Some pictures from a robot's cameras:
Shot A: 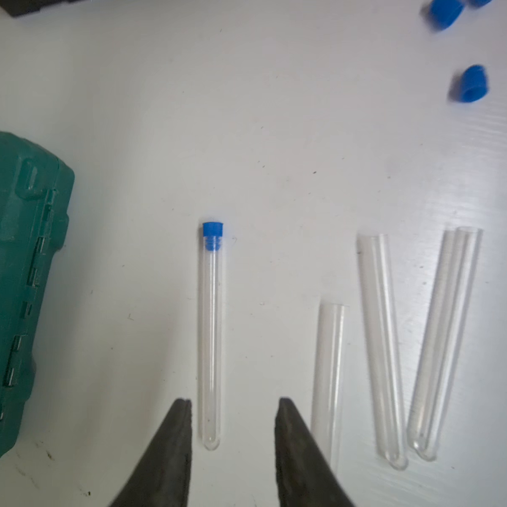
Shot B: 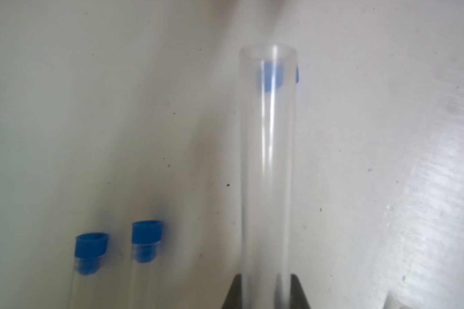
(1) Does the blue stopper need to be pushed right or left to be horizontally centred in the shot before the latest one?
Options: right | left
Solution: left
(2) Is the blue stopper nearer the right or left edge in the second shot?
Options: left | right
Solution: left
